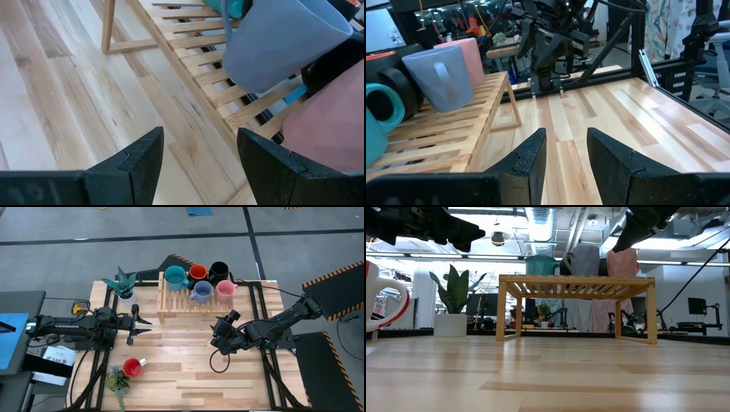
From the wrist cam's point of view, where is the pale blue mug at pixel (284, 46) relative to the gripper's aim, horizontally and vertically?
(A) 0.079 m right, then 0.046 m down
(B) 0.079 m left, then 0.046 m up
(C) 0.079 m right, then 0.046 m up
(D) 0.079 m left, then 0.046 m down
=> (C) 0.079 m right, then 0.046 m up
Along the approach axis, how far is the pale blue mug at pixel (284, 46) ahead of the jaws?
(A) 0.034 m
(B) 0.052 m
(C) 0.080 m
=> (C) 0.080 m
